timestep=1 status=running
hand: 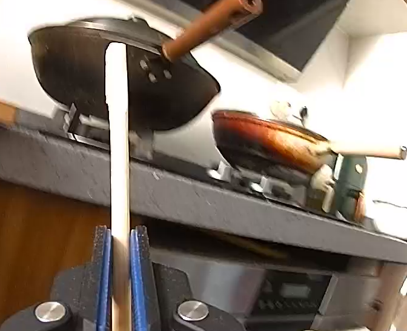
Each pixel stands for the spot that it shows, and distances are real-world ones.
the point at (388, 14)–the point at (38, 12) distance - 118.1 centimetres.
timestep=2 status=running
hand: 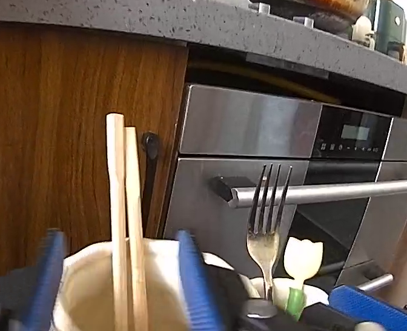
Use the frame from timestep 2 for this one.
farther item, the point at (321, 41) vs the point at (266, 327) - The point at (321, 41).
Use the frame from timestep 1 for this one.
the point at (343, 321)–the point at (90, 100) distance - 63.2 centimetres.
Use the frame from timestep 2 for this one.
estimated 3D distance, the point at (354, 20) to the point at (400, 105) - 23.8 centimetres.
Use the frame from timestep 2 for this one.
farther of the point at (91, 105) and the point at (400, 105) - The point at (400, 105).
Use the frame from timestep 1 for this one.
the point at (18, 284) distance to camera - 32.2 centimetres.
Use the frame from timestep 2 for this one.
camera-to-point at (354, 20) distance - 76.5 centimetres.
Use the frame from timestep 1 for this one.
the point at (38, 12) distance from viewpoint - 79.3 centimetres.
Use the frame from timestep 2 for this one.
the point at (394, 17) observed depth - 103.3 centimetres.
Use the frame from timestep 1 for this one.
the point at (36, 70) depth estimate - 57.9 centimetres.
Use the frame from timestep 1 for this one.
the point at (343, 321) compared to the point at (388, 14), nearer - The point at (343, 321).
